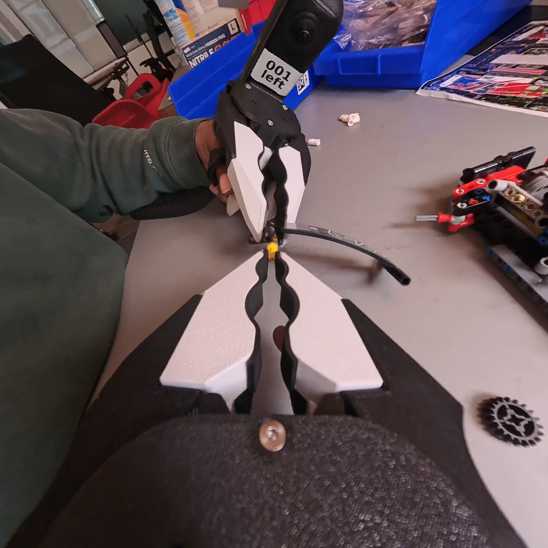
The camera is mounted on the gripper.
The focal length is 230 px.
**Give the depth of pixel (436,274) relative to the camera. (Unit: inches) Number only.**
6.8

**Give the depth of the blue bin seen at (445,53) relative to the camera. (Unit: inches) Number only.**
12.1

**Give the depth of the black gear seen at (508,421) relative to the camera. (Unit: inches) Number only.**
4.5

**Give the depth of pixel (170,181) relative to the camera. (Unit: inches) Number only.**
13.1

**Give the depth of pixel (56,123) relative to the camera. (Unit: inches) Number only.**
12.4

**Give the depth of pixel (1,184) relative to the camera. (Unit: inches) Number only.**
8.9

